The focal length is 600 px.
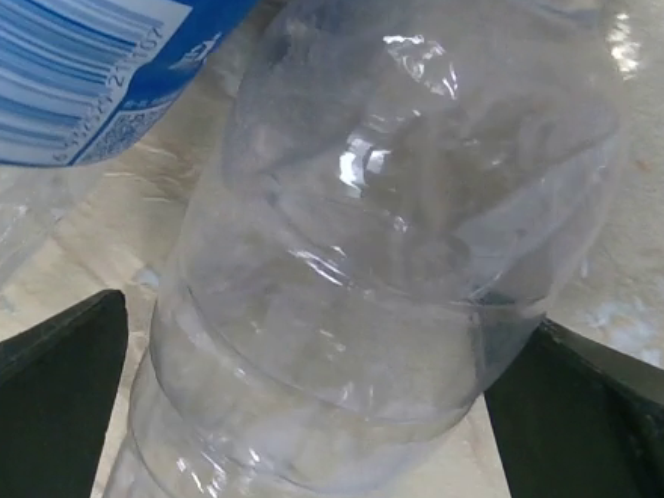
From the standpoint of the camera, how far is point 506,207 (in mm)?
119

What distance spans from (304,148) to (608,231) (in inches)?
2.86

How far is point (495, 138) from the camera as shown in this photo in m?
0.115

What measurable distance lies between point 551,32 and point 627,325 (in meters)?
0.079

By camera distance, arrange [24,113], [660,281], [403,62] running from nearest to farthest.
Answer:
[24,113] < [403,62] < [660,281]

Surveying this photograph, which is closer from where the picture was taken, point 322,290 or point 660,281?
point 322,290

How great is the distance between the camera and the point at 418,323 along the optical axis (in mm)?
121

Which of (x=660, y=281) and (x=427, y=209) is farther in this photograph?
(x=660, y=281)

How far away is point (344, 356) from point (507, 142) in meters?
0.053

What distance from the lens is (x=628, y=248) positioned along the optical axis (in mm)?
139

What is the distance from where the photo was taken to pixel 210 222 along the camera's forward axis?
0.431 ft

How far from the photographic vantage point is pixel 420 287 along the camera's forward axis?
4.70 inches

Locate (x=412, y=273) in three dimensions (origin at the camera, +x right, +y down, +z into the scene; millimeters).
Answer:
(16, 5, 119)

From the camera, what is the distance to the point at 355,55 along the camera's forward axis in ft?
0.366

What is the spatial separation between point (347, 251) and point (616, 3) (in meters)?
0.067

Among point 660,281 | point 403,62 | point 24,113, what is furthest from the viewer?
point 660,281

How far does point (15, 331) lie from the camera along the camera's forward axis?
0.188m

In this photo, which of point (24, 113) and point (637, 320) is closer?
point (24, 113)

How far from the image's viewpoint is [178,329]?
13.3 cm

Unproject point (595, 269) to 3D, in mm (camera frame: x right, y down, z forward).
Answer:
(62, 5, 143)

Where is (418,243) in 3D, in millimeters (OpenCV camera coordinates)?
(17, -1, 117)

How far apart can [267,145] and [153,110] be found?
0.112ft

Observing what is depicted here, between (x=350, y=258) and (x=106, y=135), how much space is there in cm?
5.3
